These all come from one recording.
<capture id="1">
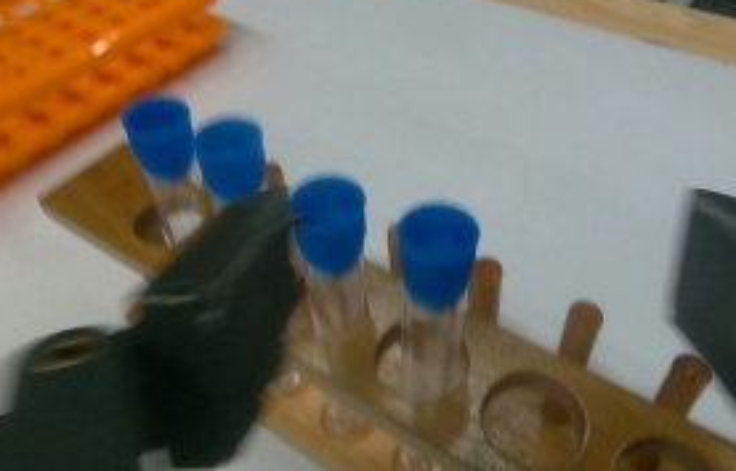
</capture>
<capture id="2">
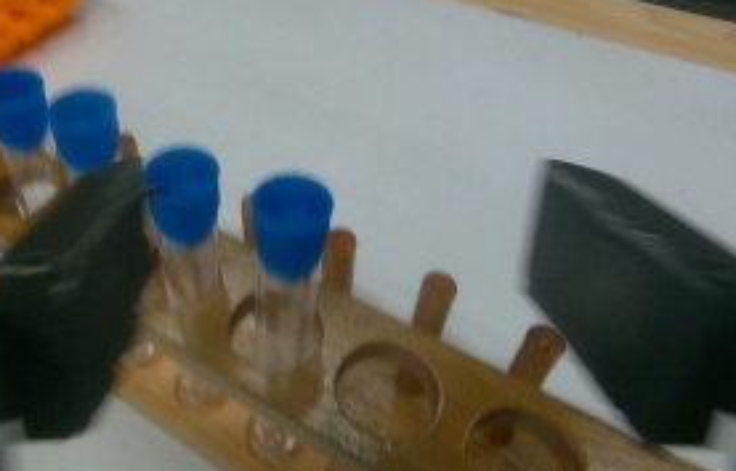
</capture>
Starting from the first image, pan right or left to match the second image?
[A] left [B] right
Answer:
B
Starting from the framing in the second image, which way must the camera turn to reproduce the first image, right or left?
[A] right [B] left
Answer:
B
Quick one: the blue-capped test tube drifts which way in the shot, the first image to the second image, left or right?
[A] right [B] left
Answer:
B
